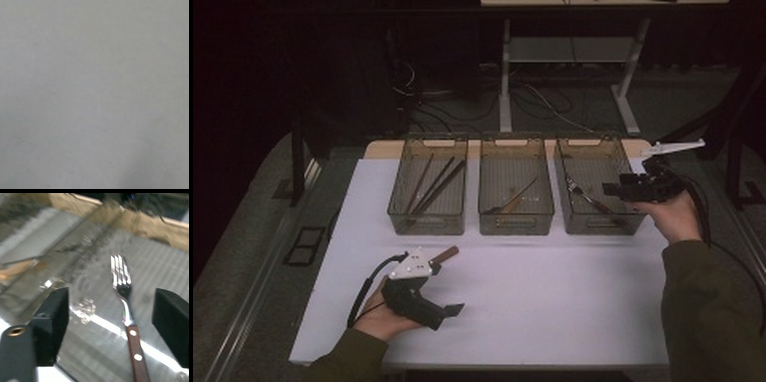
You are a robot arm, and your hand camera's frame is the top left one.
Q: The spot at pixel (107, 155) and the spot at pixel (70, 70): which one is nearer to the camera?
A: Closer: the spot at pixel (107, 155)
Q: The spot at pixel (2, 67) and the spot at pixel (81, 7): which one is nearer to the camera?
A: Closer: the spot at pixel (2, 67)
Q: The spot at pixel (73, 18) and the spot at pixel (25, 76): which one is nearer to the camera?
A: Closer: the spot at pixel (25, 76)
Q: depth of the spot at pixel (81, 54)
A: 187 mm from the camera.
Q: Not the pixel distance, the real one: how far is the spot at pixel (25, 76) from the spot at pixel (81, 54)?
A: Approximately 35 mm.
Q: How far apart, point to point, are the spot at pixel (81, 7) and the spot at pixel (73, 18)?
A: It comes to 12 mm.
